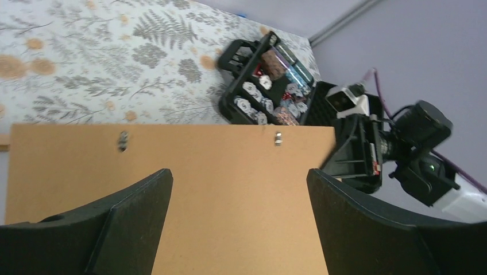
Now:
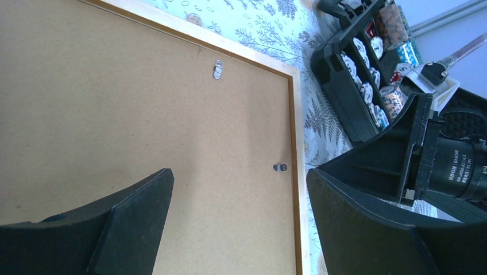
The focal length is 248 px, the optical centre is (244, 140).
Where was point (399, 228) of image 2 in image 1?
on the gripper
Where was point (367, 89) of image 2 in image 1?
[259, 116]
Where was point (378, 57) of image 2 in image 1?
[268, 88]
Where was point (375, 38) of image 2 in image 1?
[262, 76]
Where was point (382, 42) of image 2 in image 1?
[269, 77]
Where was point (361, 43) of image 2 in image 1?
[252, 84]
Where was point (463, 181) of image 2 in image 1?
moved
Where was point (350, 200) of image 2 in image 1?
on the gripper
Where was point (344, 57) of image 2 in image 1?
[238, 100]
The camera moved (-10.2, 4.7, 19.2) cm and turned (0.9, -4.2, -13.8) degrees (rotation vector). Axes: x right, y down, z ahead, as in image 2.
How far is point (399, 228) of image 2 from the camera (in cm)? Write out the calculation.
In image 1: it moves with the camera, so can't triangulate
Estimated depth ≈ 6.2 cm
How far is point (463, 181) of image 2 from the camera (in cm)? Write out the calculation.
In image 1: it moved, so can't triangulate
Estimated depth ≈ 21.7 cm
